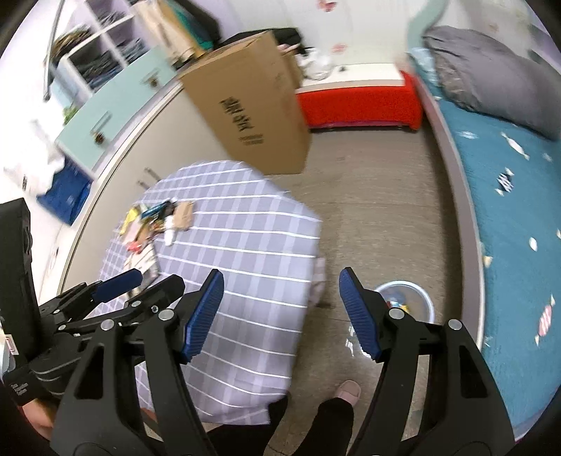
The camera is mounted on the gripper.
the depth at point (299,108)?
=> about 123 centimetres
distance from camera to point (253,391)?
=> about 21 centimetres
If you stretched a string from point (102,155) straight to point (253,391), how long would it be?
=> about 102 centimetres
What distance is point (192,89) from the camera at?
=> about 91 centimetres
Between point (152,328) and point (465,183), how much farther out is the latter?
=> about 47 centimetres
